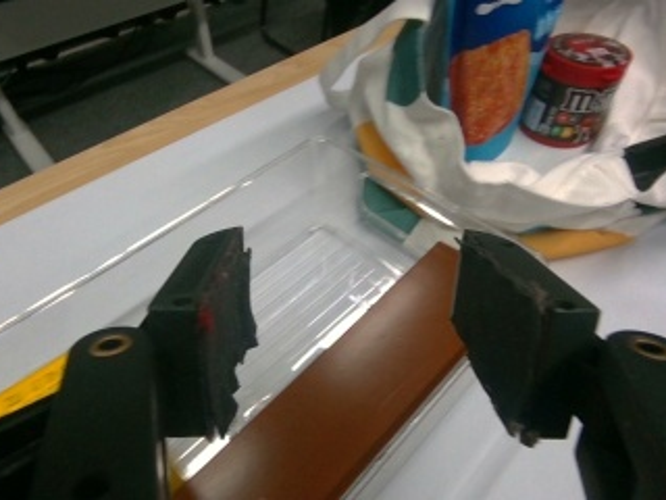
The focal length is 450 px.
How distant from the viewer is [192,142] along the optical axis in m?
0.415

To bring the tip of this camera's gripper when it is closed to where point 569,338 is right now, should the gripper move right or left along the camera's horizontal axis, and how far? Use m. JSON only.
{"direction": "right", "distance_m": 0.033}

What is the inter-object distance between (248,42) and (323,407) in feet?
6.755

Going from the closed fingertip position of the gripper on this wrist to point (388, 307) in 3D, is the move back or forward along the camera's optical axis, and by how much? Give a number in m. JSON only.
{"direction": "forward", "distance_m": 0.105}

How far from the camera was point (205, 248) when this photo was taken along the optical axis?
9.6cm

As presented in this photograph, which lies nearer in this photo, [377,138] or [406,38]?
[406,38]

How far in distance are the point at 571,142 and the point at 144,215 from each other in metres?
0.364

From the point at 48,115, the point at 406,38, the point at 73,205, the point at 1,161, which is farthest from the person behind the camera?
the point at 48,115

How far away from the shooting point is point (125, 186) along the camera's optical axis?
1.225 ft

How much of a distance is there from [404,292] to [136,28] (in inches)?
89.15

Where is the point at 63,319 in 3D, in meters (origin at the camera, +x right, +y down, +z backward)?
(-0.176, 0.046, -0.285)

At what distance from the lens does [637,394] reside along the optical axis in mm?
60

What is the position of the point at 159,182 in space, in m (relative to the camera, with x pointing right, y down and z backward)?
(-0.148, -0.057, -0.377)

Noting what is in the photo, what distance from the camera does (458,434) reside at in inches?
9.53

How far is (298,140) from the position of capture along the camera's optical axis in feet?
1.360

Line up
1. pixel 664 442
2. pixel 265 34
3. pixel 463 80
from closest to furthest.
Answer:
pixel 664 442 → pixel 463 80 → pixel 265 34

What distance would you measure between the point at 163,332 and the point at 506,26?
319mm

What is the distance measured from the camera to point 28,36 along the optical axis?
1444 millimetres

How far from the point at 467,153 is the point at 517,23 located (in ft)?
0.322

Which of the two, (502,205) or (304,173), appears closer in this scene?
(502,205)

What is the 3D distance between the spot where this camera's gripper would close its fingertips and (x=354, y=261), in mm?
206

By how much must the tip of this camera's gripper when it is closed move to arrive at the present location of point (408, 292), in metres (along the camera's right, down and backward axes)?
(0.033, 0.013, -0.111)

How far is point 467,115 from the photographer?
1.133 feet

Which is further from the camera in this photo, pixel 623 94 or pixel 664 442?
pixel 623 94

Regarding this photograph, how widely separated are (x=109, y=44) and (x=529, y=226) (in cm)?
220.9

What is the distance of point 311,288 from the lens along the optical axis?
0.996 ft

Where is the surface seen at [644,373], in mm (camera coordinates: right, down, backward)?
(43, 17, -64)
